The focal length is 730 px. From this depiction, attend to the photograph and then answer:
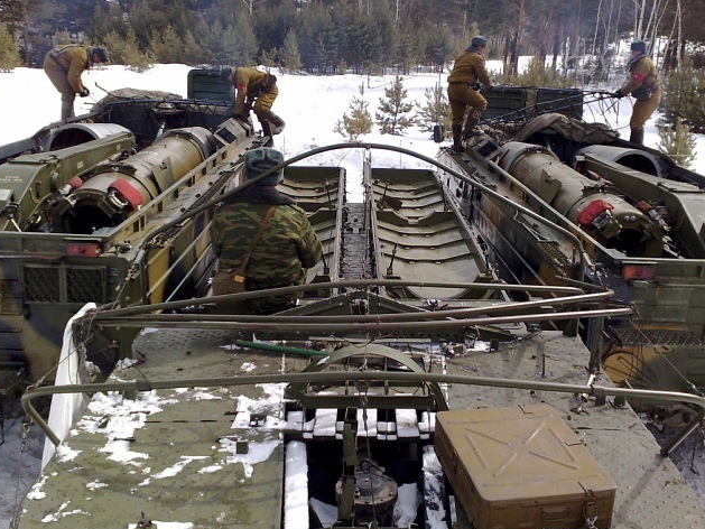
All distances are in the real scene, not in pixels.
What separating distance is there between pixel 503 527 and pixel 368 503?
53cm

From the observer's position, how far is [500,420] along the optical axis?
3167 mm

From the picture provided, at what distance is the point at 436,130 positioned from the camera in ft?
34.5

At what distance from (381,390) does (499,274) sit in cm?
393

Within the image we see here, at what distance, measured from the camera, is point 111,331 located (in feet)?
16.6

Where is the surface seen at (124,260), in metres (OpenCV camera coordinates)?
(-1.54, -0.03, 5.00)

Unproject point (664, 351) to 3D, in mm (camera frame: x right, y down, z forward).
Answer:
(2169, 604, 5055)

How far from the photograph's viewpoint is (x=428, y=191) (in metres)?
9.38

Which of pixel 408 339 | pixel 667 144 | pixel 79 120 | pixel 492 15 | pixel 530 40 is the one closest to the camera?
pixel 408 339

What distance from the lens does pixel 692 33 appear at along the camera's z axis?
30.3 m

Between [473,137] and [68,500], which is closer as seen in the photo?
[68,500]

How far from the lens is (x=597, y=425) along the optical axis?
137 inches

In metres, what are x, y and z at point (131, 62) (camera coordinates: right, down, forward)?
(-8.55, -7.84, 28.32)

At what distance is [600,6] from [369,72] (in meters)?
12.1

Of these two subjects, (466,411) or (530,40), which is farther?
(530,40)

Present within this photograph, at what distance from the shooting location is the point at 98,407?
3.59m

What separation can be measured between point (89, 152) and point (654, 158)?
5958mm

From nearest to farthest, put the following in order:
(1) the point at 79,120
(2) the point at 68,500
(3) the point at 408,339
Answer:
1. (2) the point at 68,500
2. (3) the point at 408,339
3. (1) the point at 79,120

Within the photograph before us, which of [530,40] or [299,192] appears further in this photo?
[530,40]

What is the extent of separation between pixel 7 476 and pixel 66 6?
111 ft

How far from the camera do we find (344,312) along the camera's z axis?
4208 mm

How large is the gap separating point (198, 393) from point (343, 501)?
1202 millimetres

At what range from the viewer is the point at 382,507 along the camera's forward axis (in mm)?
2925
